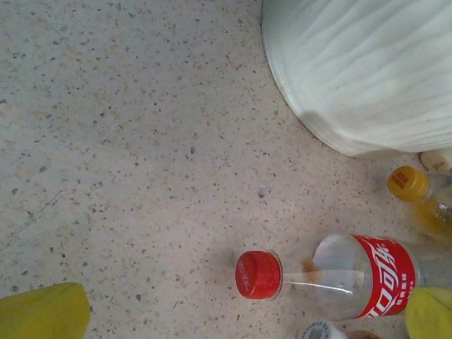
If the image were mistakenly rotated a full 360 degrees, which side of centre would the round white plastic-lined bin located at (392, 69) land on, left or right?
Right
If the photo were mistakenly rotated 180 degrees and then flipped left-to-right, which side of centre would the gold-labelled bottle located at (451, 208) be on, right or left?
Right
